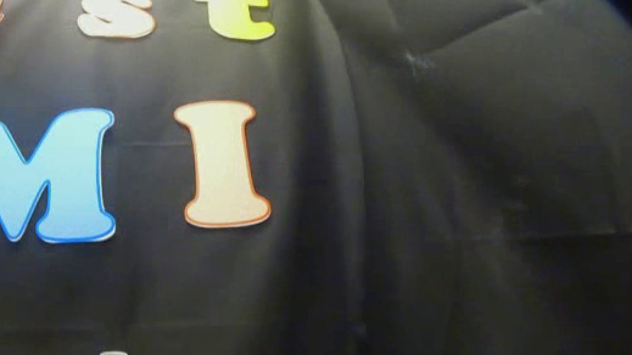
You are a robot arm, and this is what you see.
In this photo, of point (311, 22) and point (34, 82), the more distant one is point (311, 22).
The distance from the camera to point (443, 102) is 712 mm.
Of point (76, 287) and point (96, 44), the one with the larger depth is point (96, 44).
